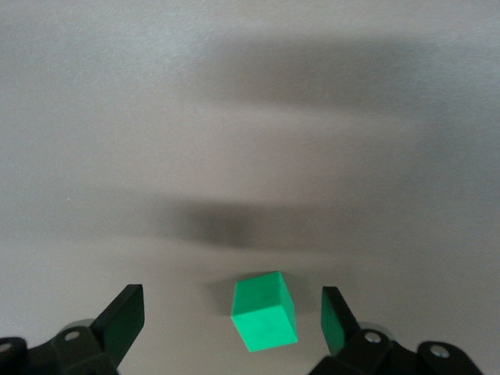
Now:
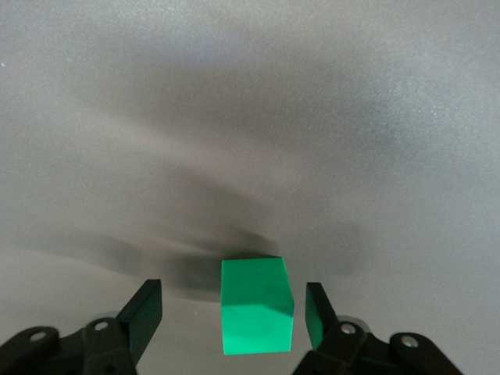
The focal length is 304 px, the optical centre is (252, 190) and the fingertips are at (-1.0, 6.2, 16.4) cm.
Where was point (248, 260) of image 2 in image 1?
[254, 278]
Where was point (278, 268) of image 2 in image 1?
[274, 280]
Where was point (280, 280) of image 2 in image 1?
[275, 289]
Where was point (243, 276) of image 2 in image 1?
[248, 290]
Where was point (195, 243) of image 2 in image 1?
[214, 270]
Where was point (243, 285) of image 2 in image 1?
[246, 298]
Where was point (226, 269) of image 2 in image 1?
[238, 288]
